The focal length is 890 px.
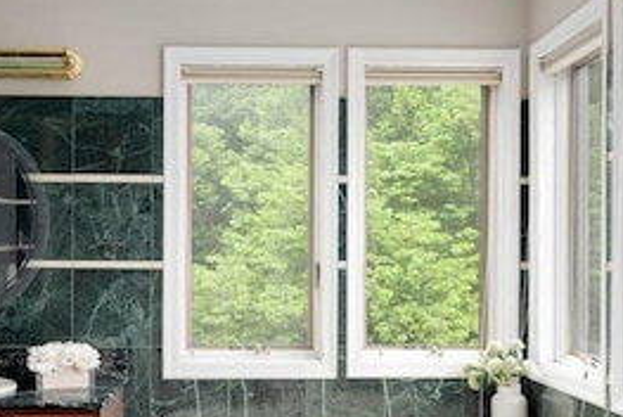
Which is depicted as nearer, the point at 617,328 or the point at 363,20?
the point at 617,328

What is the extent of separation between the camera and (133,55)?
3681 mm

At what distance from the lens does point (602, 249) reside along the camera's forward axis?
9.79 feet

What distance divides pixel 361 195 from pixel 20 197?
1389 mm

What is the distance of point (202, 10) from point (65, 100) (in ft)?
2.20

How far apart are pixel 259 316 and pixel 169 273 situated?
1.39 ft

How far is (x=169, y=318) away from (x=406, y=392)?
1.02 meters

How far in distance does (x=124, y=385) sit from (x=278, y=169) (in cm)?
109

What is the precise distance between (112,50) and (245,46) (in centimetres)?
54

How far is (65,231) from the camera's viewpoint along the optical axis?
3.61 metres

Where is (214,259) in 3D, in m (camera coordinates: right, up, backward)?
(-0.41, -0.22, -3.72)

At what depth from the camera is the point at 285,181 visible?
12.3ft

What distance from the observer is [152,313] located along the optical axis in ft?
11.8

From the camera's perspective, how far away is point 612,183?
2875mm

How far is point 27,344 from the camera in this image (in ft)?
11.7

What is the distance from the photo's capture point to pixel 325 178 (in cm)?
365

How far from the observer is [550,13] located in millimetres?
3515

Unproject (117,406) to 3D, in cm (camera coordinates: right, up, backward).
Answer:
(-75, -76, -336)

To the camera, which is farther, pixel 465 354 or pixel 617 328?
pixel 465 354

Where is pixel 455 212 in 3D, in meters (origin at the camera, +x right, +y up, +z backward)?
(0.60, -0.02, -3.78)

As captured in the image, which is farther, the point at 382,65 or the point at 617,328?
the point at 382,65
